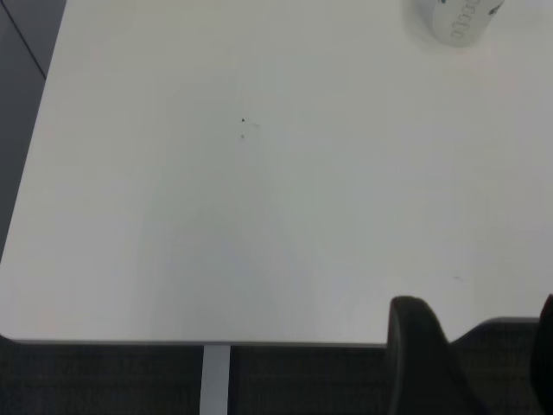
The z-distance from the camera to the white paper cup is 58 cm.
